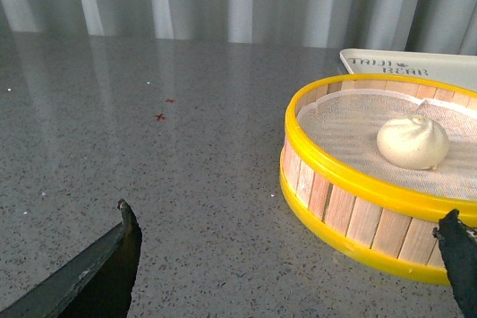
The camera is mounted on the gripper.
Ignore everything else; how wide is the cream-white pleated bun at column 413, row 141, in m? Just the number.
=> 0.058
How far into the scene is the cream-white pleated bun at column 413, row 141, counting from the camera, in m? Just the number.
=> 0.291
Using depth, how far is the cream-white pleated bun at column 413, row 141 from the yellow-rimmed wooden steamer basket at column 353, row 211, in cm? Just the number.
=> 9.7
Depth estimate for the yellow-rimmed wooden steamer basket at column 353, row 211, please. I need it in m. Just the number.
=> 0.237
